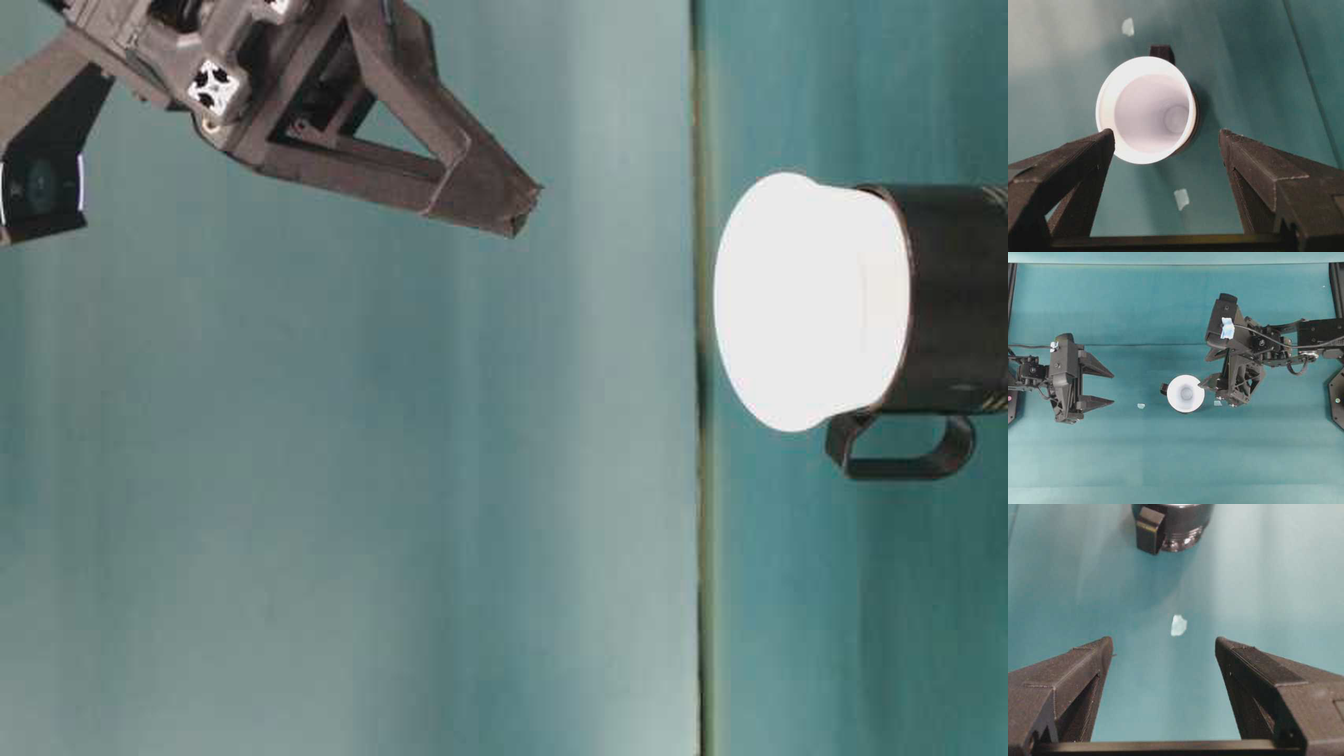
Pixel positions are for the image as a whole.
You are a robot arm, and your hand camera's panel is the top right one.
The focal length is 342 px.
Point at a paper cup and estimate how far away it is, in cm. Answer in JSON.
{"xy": [1147, 110], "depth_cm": 30.6}
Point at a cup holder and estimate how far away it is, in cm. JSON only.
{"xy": [1192, 118], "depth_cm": 24.9}
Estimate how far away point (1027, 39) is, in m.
0.363
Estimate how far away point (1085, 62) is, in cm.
35.4
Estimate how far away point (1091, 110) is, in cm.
35.0
